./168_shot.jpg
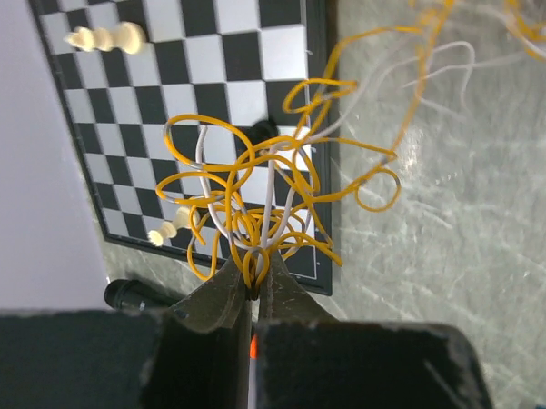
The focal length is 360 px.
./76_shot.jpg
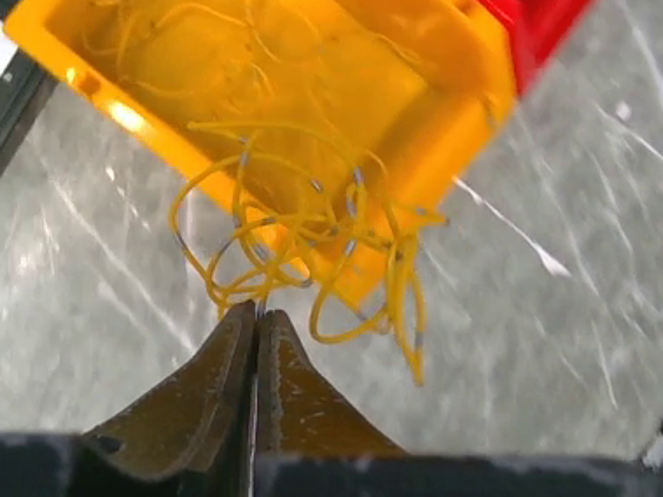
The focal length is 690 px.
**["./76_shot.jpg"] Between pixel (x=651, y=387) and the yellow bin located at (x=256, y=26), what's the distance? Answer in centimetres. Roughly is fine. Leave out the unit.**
29

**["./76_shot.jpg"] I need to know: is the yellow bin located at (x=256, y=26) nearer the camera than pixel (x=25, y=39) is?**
no

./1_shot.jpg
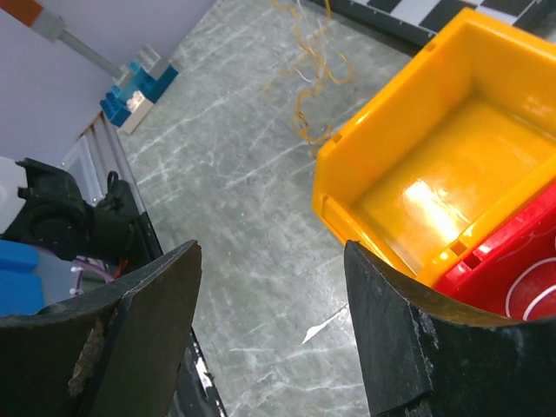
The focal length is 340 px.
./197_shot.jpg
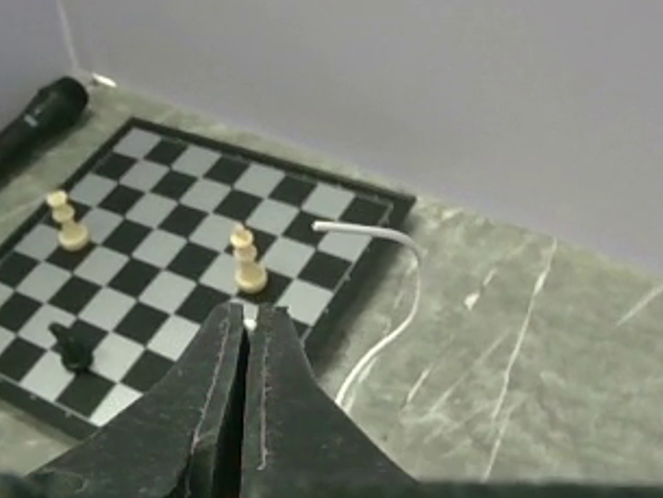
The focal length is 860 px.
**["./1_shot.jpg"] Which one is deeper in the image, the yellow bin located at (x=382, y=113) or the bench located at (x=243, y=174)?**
bench

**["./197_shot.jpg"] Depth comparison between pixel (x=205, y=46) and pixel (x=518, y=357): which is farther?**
pixel (x=205, y=46)

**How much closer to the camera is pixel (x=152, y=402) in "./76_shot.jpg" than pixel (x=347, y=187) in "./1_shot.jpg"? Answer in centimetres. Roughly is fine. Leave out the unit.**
20

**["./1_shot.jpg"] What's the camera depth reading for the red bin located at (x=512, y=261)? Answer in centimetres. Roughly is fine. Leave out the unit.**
21

